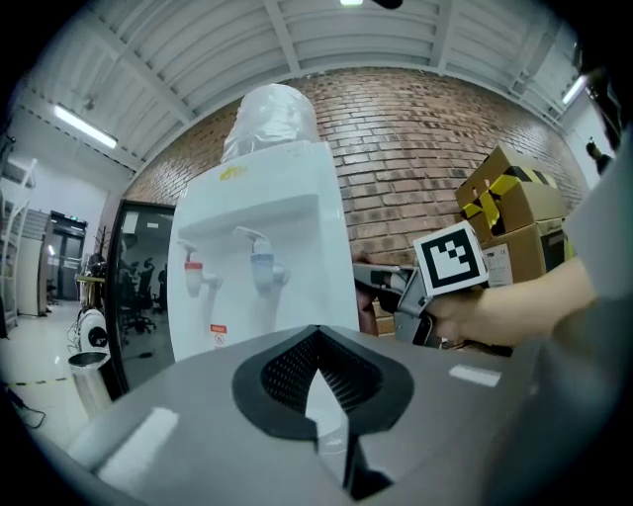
| pixel (243, 165) vs the taps @ (257, 268) closest | taps @ (257, 268) |
| pixel (417, 245) z distance from camera (centimetres) | 15.1 |
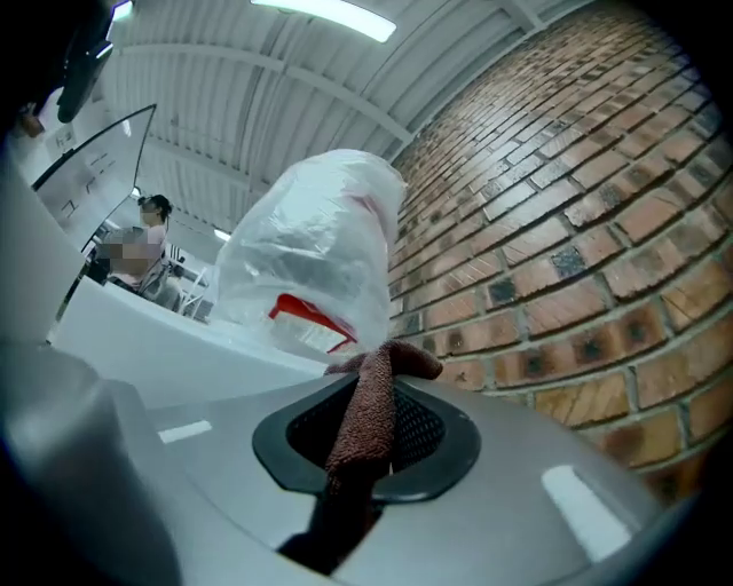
| the cloth @ (368, 412) vs the bottle @ (321, 252) closest | cloth |
| pixel (465, 343) z distance from camera (centimetres) | 26.2 |
